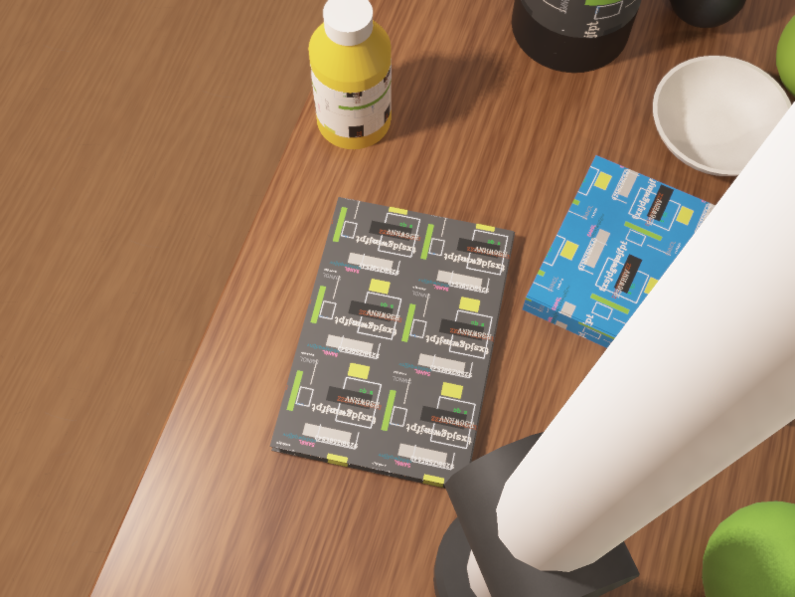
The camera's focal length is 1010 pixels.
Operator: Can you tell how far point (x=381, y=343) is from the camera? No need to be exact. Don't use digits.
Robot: Twenty-five inches
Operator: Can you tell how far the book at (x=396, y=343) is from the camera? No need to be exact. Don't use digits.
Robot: Twenty-five inches
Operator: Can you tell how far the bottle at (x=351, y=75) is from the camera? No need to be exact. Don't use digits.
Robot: Twenty-five inches
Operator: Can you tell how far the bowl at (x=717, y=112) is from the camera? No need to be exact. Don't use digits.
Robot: Twenty-eight inches
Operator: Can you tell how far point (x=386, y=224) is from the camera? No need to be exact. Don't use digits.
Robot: Twenty-six inches
